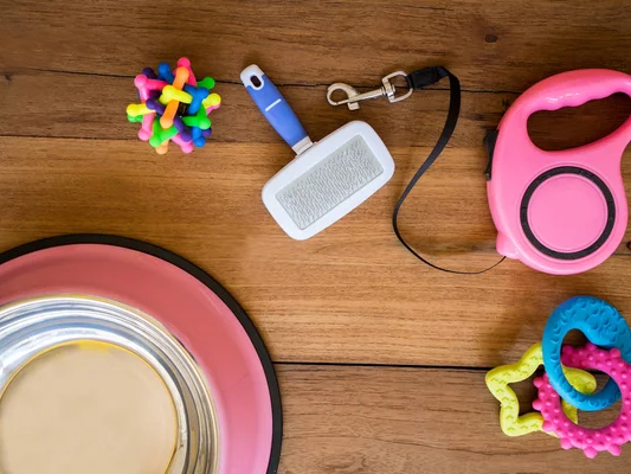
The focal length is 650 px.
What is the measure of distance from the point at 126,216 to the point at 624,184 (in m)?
0.49

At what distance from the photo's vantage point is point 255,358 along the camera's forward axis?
2.05 feet

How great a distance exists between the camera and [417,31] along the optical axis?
0.64 m

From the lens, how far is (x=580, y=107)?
0.64 metres

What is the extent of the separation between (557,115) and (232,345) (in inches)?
15.2

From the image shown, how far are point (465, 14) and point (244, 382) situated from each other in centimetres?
41

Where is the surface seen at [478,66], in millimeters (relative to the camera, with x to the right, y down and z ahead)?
(160, -167, 638)

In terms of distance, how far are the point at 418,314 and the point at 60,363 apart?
0.35 meters

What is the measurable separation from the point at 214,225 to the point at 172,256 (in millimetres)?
50

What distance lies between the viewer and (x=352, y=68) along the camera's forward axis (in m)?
0.64

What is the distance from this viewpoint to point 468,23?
0.64m

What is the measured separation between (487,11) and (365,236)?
25cm

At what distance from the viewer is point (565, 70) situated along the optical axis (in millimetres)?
639

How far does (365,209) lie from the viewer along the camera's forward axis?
2.10 ft

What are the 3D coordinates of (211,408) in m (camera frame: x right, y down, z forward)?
(-0.09, 0.15, 0.58)

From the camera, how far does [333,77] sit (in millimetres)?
636

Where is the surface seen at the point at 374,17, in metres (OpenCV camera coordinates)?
(0.06, -0.21, 0.63)

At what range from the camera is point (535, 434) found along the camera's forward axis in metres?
0.65
